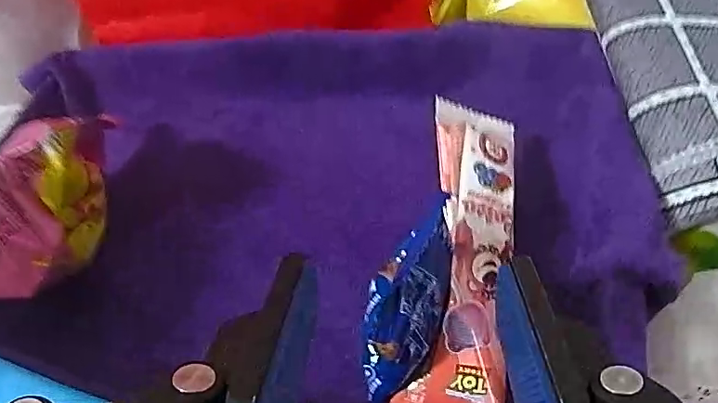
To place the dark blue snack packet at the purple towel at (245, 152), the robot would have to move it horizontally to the left in the image.
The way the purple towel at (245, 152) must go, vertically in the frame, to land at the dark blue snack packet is down.
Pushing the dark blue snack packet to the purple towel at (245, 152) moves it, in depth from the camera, farther
